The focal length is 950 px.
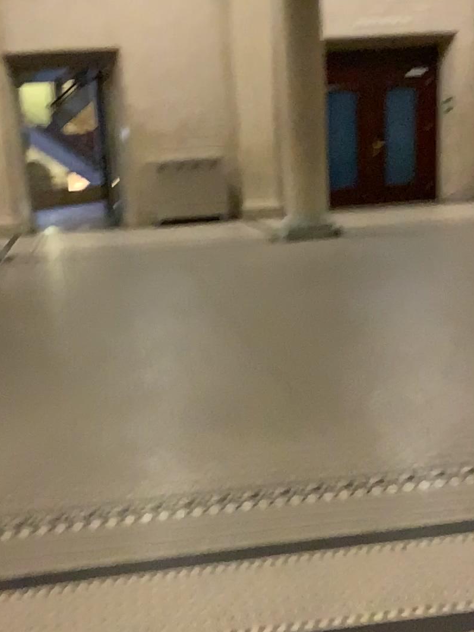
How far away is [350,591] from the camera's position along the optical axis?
9.13 ft

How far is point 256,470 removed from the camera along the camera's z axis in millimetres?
3915

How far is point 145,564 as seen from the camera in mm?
3057

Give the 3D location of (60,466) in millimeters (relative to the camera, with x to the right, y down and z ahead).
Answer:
(-746, 639, 3986)

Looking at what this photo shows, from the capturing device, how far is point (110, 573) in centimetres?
300

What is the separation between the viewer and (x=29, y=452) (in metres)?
4.13

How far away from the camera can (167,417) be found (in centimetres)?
462

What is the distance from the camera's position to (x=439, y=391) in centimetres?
481

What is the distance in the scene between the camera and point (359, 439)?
14.0 ft

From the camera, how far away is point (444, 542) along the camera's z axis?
121 inches
